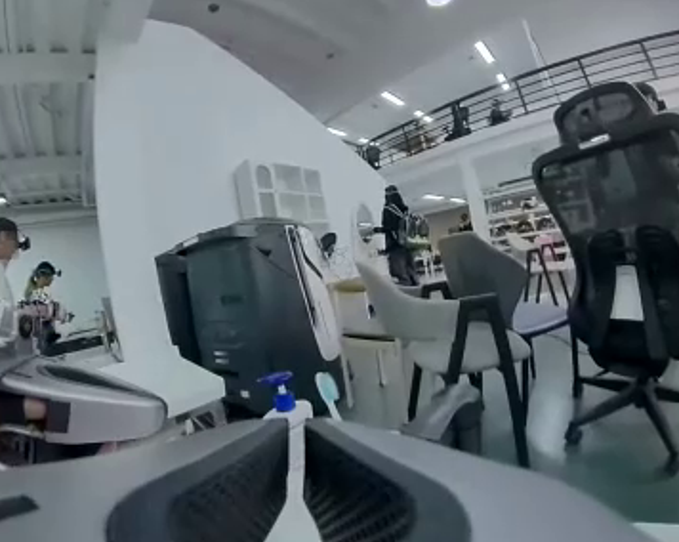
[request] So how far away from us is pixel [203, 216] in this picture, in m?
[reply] 2.33 meters or so.
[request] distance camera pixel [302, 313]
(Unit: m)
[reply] Roughly 1.38 meters from the viewpoint.
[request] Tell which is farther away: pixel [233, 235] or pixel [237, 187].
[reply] Pixel [237, 187].
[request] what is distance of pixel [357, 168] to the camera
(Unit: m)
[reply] 4.20 meters.
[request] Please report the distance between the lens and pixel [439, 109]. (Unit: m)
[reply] It's 5.50 meters away.
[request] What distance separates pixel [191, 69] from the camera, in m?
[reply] Roughly 2.43 meters from the viewpoint.
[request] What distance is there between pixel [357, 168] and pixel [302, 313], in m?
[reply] That's roughly 3.34 meters.
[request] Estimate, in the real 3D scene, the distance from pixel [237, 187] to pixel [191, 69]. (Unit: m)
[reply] Approximately 1.43 meters.
